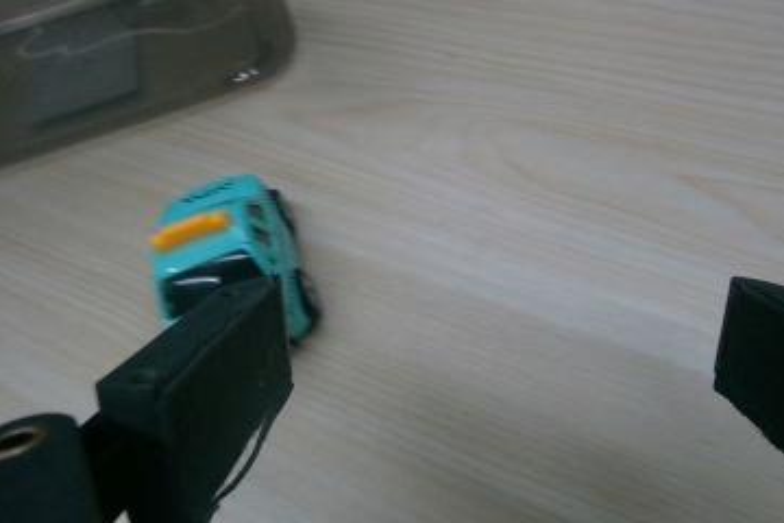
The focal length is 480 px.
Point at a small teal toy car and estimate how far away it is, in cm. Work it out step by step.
Location: (223, 240)
Edge pixels: (157, 291), (297, 248)
Size in the image = sqrt((297 - 157)^2 + (291 - 248)^2) = 146 px
Real size: about 4.1 cm
Distance from the camera = focal length * real size / size in the image = 480 * 4.1 / 146 = 13.5 cm
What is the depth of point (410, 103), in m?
0.20
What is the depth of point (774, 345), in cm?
7.3
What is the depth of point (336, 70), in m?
0.22
